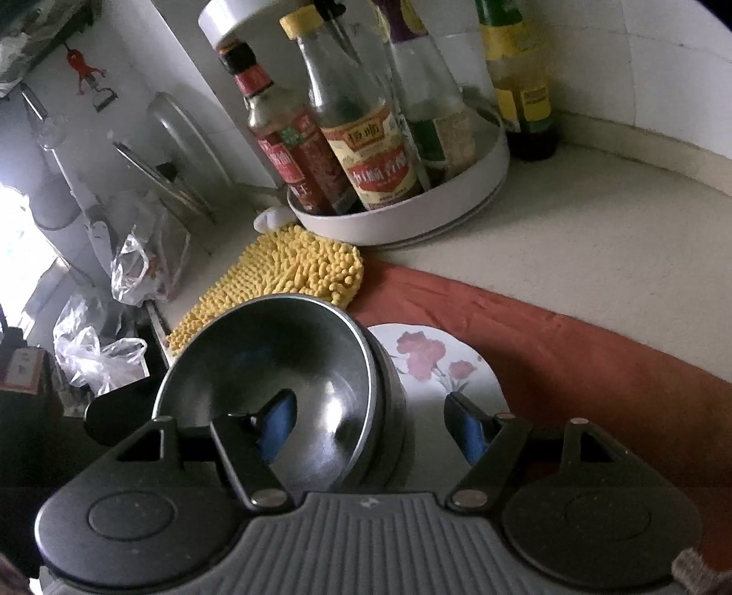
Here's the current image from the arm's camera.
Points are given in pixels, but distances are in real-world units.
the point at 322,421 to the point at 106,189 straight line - 639 mm
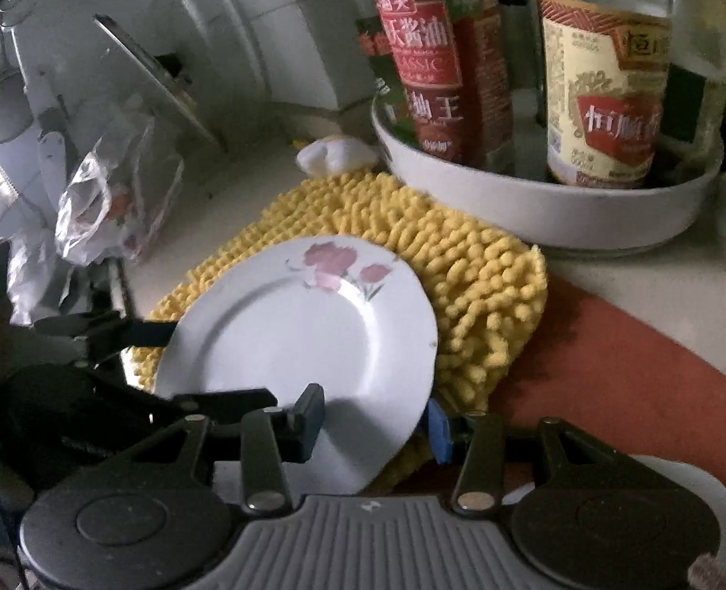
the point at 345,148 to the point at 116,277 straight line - 303 mm
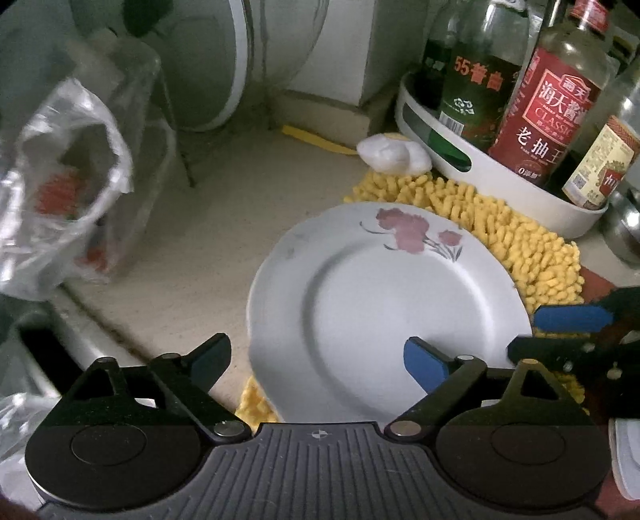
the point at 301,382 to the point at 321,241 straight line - 88 mm
